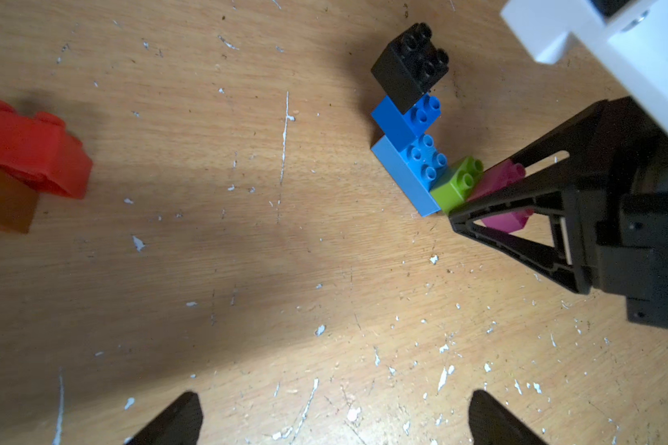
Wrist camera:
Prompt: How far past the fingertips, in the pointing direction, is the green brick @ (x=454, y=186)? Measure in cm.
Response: 11.3 centimeters

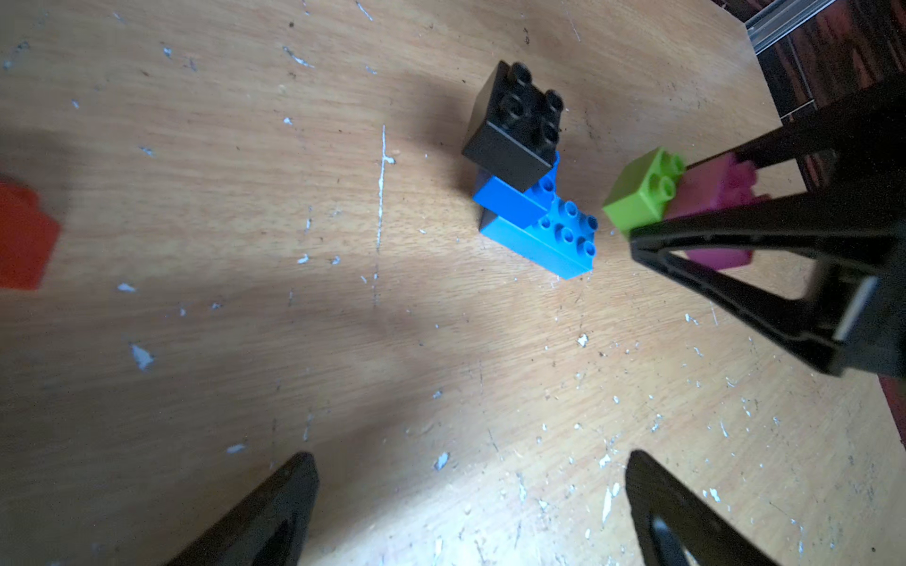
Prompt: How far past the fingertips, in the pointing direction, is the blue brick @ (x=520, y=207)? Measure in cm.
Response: 8.2 centimeters

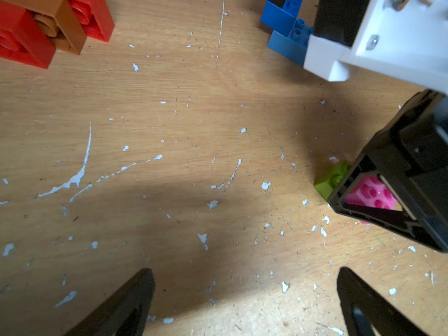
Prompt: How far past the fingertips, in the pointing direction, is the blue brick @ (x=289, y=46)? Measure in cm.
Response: 17.3 centimeters

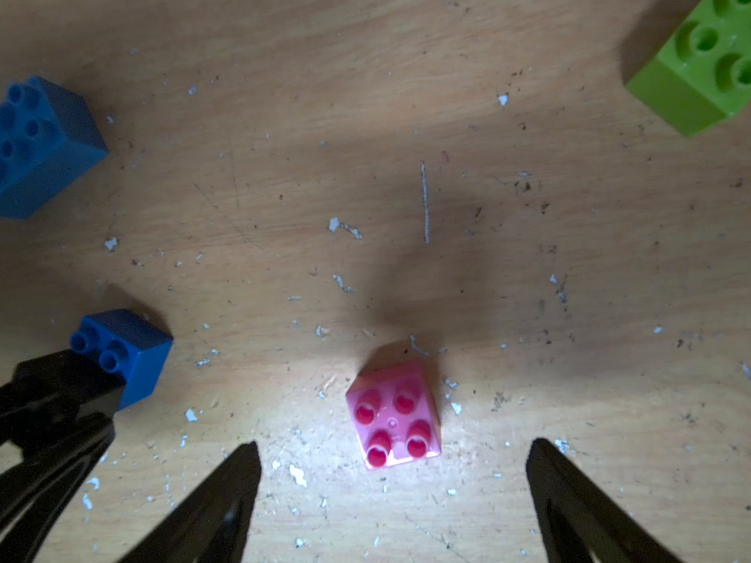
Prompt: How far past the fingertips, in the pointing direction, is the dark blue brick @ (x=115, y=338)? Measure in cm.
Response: 5.1 centimeters

